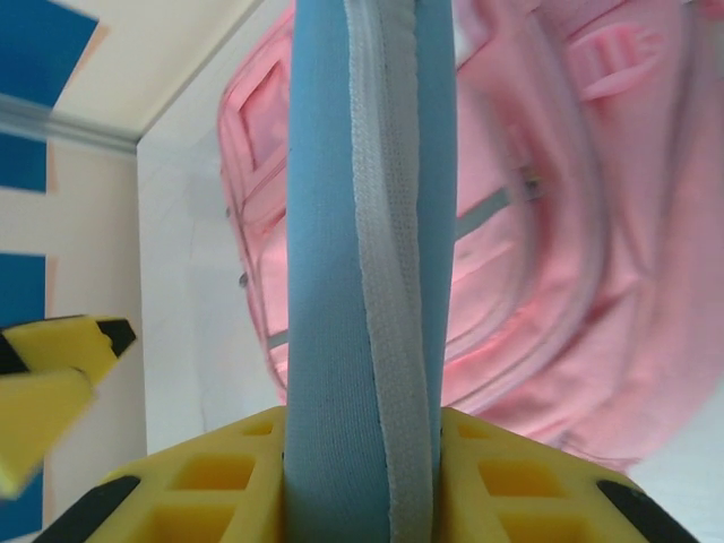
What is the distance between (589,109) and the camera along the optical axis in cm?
20.5

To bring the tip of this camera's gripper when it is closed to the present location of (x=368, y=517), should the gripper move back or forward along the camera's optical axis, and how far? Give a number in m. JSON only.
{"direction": "back", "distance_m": 0.032}

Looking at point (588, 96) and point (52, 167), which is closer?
point (588, 96)

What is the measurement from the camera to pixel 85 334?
0.241 m

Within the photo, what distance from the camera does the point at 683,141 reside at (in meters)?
0.196

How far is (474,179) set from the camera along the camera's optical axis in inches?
8.69

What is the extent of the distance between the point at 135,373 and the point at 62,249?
0.243 m

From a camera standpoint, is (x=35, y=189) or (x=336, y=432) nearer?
(x=336, y=432)

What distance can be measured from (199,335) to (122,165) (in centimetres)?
44.4

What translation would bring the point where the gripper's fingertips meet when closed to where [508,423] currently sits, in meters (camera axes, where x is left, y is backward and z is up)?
(-0.069, -0.115, -0.038)

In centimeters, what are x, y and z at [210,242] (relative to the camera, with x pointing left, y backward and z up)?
(20.1, -59.9, 3.9)

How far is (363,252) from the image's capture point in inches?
2.58

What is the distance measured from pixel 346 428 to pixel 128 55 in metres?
0.755

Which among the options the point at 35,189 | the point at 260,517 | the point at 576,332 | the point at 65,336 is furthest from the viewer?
the point at 35,189

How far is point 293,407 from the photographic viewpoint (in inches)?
2.62

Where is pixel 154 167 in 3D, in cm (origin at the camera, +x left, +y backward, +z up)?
(35.1, -75.6, 17.7)

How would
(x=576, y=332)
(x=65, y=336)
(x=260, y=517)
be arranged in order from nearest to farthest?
(x=260, y=517), (x=576, y=332), (x=65, y=336)

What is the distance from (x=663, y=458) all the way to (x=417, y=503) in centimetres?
24.4

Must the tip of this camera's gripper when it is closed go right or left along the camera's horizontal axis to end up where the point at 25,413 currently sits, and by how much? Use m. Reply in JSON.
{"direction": "left", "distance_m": 0.114}

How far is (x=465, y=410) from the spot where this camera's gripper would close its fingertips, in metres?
0.141

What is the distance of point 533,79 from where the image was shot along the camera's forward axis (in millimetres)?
220

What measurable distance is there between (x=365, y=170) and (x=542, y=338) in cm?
15.9

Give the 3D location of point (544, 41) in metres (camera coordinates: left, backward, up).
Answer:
(-0.094, -0.225, 0.117)

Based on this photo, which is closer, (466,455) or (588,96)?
(466,455)

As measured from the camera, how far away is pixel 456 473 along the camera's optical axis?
2.59 inches

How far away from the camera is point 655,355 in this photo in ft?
0.658

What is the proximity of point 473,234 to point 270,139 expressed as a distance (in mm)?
239
